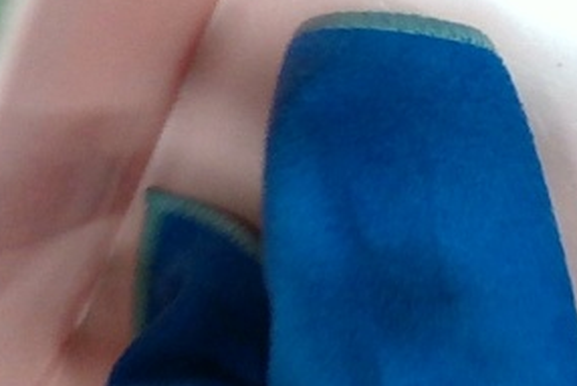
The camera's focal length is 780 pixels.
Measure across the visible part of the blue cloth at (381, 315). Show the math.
Real span: about 13.0 cm
Edges: (110, 382), (566, 270)
Apparent span = sqrt((566 - 110)^2 + (382 - 270)^2) = 470 px
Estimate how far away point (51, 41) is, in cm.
15.4
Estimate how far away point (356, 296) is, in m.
0.191
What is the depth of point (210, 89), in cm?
23.9
